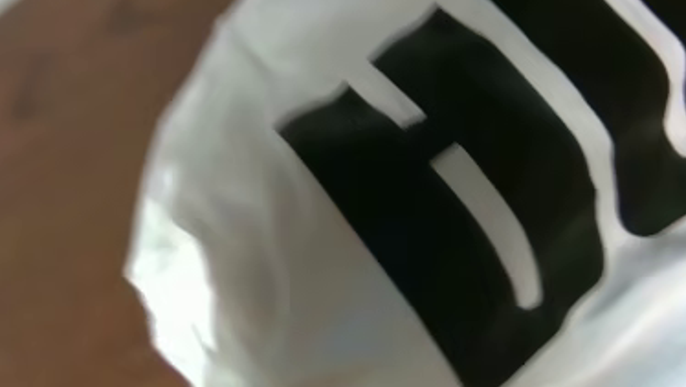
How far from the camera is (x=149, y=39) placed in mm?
382

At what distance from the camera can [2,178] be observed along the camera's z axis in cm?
37.6

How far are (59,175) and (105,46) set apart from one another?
9.2cm

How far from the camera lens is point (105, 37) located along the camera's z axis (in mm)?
391

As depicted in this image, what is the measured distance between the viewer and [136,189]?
0.351 m

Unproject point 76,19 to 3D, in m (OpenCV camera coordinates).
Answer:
(-0.185, -0.121, 0.402)

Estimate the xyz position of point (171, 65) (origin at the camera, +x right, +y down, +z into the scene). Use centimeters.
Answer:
(-10.9, -8.1, 37.3)

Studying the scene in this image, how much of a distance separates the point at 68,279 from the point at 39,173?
0.256 feet

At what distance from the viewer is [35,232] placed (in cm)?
35.8

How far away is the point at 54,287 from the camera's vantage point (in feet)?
1.127

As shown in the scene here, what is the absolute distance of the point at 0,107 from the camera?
0.394 m

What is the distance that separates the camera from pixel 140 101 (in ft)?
1.211

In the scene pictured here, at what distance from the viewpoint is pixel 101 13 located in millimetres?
398

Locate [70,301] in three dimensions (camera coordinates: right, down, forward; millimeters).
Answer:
(-163, 65, 339)
